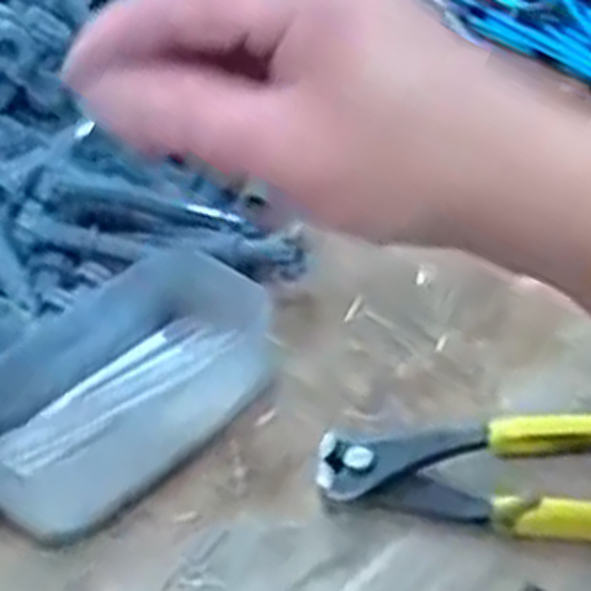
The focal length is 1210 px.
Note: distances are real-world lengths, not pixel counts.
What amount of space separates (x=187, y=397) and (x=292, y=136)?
0.198m

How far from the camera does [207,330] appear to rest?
495 mm

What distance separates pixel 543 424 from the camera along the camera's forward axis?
43.4 cm

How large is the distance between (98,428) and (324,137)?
204 millimetres

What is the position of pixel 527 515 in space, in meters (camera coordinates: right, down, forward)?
(0.079, 0.075, 0.408)

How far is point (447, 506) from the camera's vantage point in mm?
422

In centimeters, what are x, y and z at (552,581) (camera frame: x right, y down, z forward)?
(8.6, 9.6, 40.2)

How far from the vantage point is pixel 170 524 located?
0.428 meters

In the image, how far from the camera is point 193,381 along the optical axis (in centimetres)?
46.3

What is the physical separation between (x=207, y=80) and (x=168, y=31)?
15mm

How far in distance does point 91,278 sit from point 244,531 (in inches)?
5.31

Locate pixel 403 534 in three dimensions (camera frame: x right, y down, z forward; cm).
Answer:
(3.7, 8.3, 41.8)

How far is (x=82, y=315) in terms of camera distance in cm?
48.3

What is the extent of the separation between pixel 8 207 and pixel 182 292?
0.267 ft

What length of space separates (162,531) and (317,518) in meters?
0.054

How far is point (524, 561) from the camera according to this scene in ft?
1.333

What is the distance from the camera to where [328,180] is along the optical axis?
28.7cm

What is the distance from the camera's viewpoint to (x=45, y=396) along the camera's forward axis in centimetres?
46.8
